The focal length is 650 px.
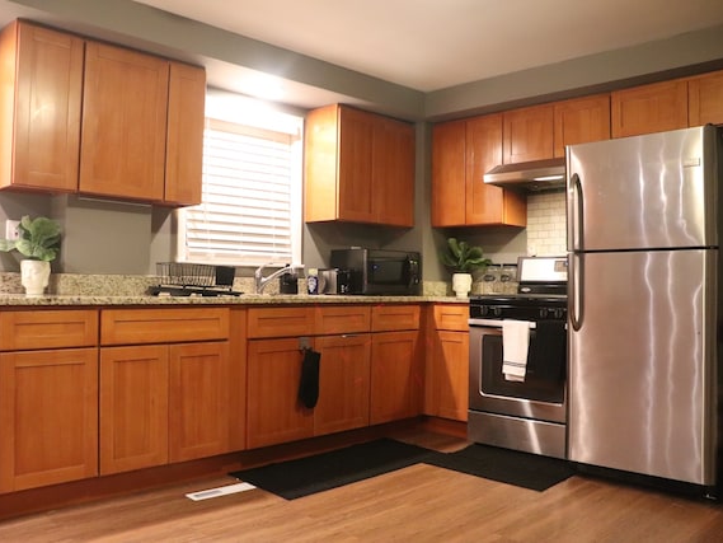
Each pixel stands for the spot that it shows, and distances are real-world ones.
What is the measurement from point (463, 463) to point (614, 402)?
899 mm

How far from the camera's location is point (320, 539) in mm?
2518

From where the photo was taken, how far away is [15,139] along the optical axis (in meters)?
3.13

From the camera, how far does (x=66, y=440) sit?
9.13ft

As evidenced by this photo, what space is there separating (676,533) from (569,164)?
1.88 metres

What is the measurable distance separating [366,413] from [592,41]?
8.66 feet

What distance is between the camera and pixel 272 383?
140 inches

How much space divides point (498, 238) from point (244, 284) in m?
2.00

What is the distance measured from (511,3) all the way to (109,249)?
2.51 meters

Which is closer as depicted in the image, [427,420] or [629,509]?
[629,509]

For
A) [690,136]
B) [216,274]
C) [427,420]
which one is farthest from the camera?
[427,420]

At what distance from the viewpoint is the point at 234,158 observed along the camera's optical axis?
4399 millimetres

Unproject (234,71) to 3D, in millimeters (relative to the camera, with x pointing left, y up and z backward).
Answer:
(759, 1192, -3894)

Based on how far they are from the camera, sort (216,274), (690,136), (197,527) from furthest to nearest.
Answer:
(216,274) > (690,136) > (197,527)

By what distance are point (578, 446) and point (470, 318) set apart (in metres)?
1.06

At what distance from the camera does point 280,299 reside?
357cm

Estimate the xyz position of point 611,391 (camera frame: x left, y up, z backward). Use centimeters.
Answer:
(-129, -61, -335)

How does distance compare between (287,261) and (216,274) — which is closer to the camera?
(216,274)

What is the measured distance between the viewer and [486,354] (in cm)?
410

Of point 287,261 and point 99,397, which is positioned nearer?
point 99,397

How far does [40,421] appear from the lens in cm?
271

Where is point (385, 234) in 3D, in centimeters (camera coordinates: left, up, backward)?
(-20, 30, -531)

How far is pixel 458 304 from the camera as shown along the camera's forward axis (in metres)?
4.37
